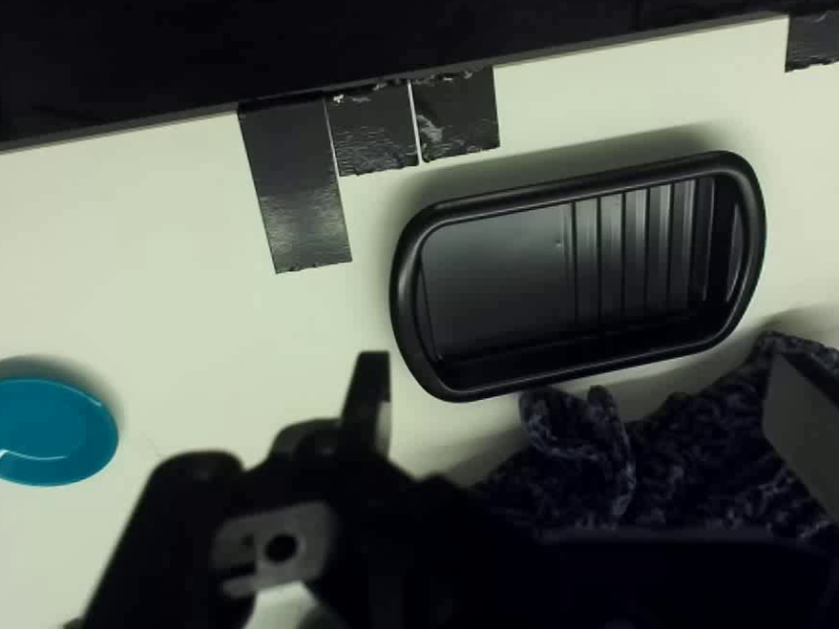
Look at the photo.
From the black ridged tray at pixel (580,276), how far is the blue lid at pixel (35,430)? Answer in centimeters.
38.5

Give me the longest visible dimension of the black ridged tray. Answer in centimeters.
25.9

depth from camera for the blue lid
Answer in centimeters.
47.1

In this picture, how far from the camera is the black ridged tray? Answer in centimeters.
49.1

